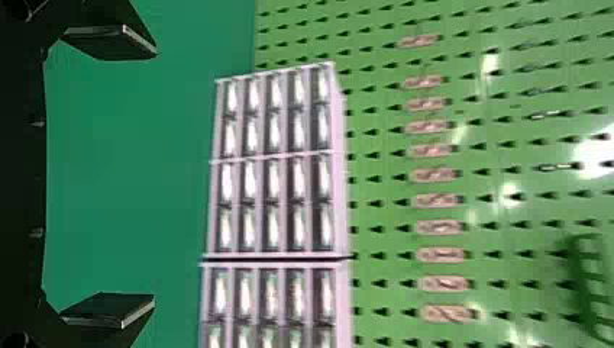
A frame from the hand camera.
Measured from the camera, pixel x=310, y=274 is 460 mm away.
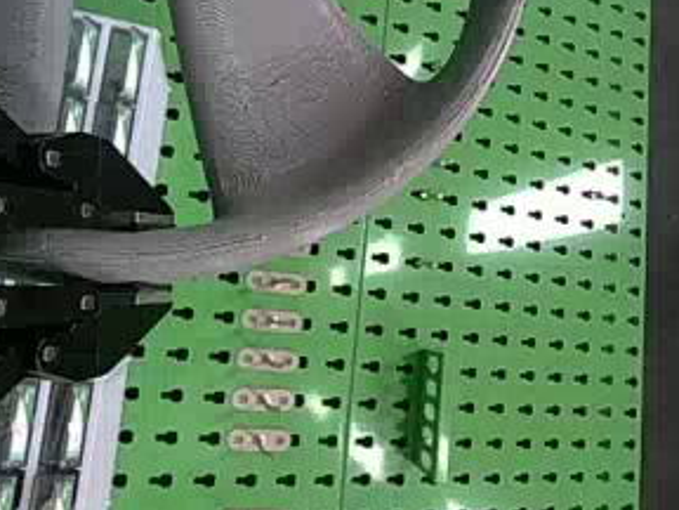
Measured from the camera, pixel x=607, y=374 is 784 mm away.
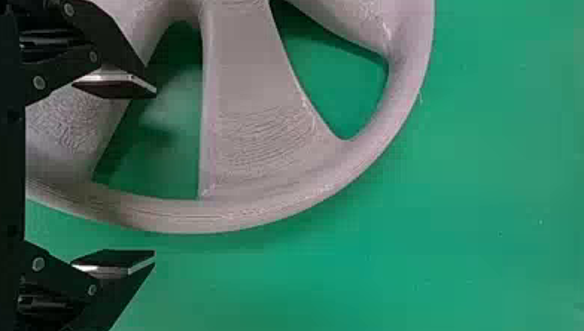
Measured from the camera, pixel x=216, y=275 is 221 mm away.
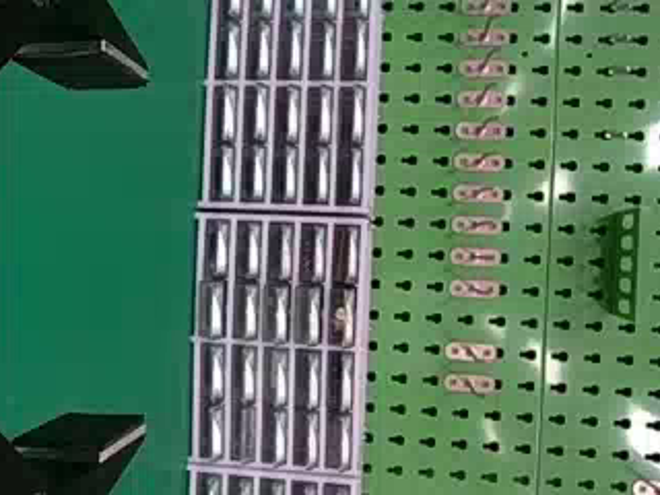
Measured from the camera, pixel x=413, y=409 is 702 mm away.
